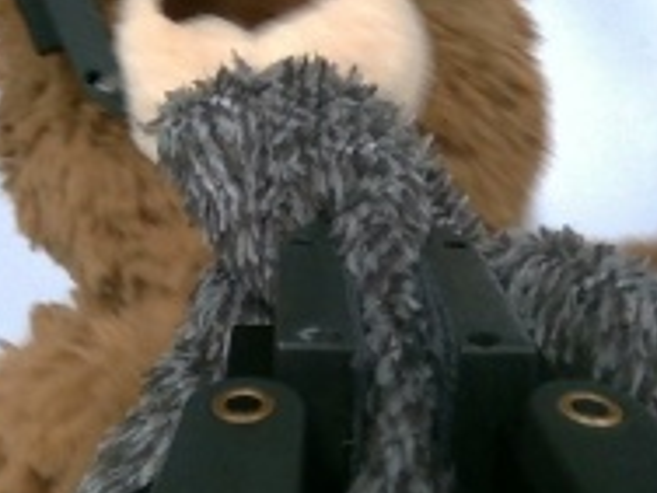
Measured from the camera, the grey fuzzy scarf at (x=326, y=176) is 10.9 centimeters away.
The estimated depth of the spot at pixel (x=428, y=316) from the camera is 8.9 centimeters.
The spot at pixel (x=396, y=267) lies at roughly 9.6 centimeters from the camera.
